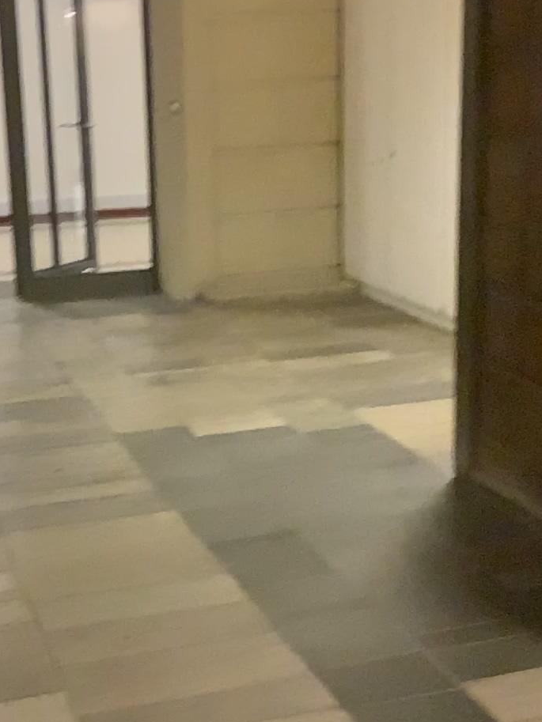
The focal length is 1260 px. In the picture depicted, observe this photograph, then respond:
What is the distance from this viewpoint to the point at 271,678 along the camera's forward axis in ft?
10.2

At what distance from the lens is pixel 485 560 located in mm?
3796

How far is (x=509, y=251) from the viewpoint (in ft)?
13.4

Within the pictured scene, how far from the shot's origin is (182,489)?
14.4 ft

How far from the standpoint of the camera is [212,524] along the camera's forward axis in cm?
407

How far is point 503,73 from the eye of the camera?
395 centimetres

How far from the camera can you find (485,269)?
4172 mm

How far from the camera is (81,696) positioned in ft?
9.87

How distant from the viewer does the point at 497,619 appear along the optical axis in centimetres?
343
